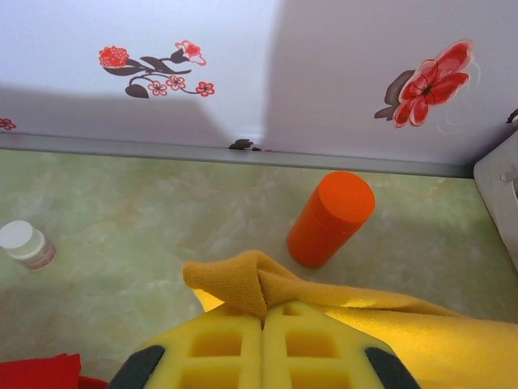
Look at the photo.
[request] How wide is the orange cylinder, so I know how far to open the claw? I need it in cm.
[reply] 5 centimeters
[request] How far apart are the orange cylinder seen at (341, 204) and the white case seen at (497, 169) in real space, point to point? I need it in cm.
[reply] 30 centimeters
